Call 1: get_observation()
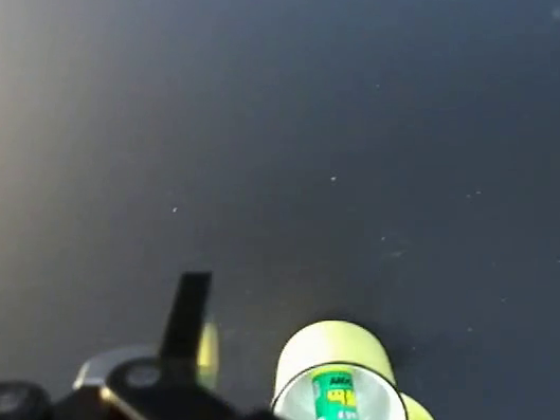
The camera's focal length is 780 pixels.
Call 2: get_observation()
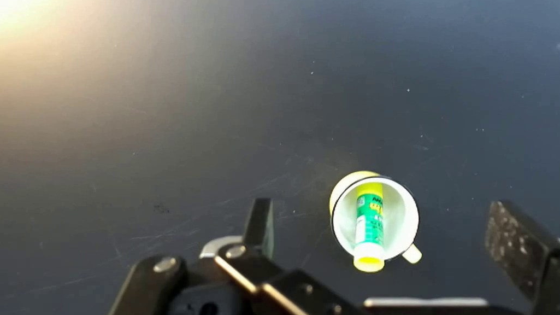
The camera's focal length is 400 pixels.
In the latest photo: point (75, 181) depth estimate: 0.52 meters
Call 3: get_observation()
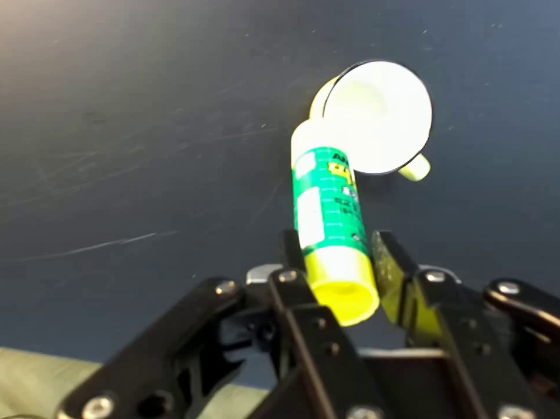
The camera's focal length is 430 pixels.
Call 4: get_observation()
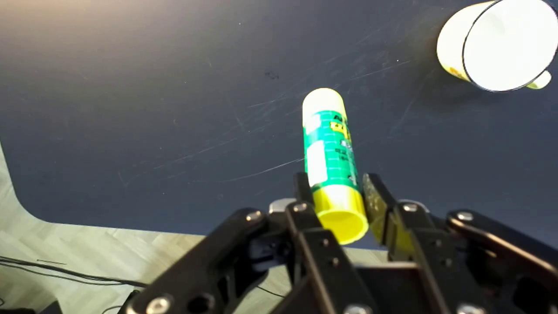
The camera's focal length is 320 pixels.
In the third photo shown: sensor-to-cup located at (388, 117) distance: 0.41 meters
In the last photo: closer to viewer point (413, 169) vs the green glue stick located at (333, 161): The green glue stick located at (333, 161)
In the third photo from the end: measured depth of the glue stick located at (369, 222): 0.42 meters
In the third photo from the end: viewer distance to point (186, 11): 0.49 meters
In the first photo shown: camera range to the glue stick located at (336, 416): 0.54 meters
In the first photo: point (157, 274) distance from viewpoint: 0.60 meters
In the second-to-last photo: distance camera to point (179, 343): 0.10 meters
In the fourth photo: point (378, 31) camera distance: 0.41 meters
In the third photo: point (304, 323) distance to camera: 0.10 meters
